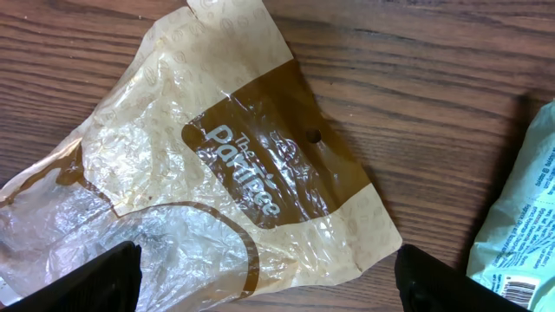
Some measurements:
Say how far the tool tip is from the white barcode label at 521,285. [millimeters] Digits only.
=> 130
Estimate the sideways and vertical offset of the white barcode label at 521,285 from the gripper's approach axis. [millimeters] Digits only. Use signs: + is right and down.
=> [+120, +43]
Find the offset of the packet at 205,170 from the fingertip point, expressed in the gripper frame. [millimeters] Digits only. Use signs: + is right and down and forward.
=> [-33, -9, +47]
